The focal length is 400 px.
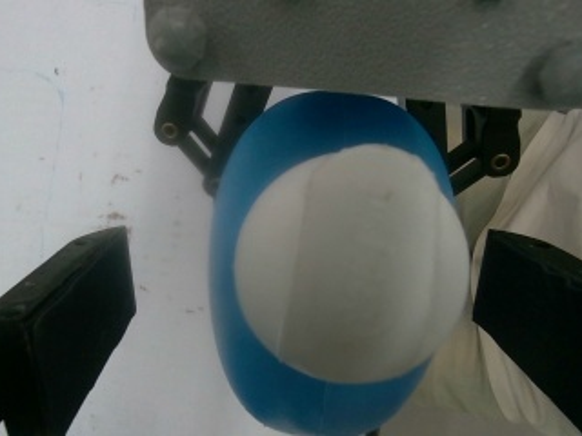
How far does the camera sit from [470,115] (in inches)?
5.12

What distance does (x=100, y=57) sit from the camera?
0.342 m

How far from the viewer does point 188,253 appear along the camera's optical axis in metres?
0.336

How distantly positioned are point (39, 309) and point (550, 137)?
511 millimetres

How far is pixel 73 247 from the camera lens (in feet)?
0.274

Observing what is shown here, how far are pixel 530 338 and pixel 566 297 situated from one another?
1.4 cm

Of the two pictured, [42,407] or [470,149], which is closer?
[42,407]

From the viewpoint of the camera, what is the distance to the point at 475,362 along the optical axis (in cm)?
44.7

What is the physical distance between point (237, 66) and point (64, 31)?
0.337 metres

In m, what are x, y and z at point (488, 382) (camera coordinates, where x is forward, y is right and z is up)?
(0.444, 0.214, -0.180)

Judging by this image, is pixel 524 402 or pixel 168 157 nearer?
pixel 168 157

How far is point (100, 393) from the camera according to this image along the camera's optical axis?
0.326 m

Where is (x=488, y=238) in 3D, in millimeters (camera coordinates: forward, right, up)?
(98, 47, -5)

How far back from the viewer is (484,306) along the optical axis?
0.323 feet

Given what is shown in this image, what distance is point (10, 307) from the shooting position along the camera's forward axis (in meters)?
0.060

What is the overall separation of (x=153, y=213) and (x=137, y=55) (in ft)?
0.470

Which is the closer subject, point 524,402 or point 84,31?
point 84,31
